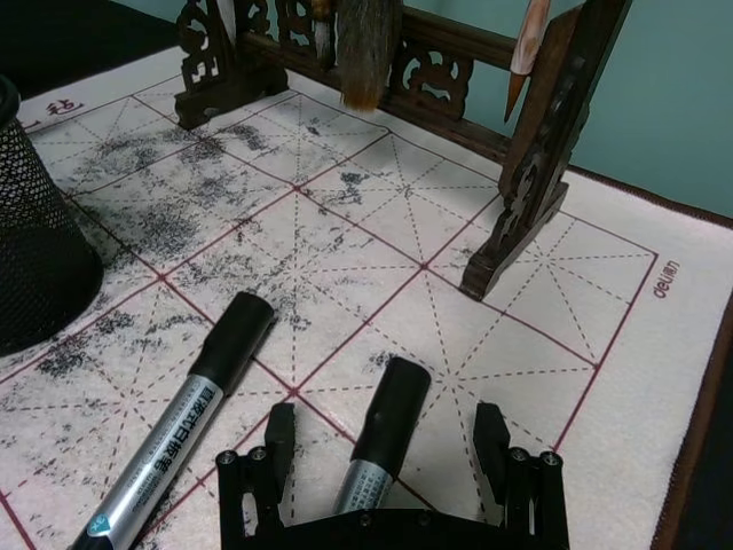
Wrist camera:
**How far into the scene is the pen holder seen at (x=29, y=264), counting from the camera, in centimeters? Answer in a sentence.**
The pen holder seen at (x=29, y=264) appears at a camera distance of 19 centimeters.

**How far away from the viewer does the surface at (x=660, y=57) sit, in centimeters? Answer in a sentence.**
The camera is separated from the surface at (x=660, y=57) by 27 centimeters.

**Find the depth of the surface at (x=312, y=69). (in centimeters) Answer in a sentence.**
The surface at (x=312, y=69) is at a depth of 29 centimeters.

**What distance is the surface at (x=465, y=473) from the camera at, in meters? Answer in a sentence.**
From where the picture was taken, the surface at (x=465, y=473) is about 0.18 meters away.

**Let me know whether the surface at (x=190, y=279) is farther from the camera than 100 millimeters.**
Yep

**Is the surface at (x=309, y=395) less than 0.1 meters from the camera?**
Nope

